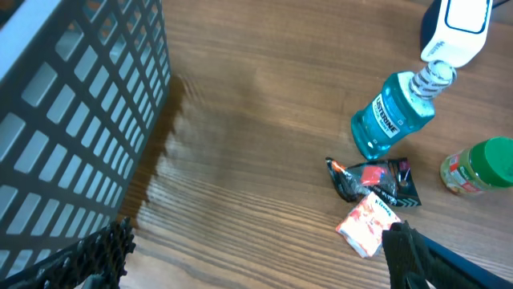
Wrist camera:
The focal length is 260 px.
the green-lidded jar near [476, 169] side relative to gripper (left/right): right
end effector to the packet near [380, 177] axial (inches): 10
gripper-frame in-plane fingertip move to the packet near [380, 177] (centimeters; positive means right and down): 18, 13
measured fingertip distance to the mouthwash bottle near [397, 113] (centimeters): 29
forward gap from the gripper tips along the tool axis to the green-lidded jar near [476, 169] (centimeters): 23
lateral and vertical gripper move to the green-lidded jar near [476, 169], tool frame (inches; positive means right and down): 12, 4
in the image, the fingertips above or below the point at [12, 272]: above
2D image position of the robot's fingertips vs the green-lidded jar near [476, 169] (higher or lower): lower
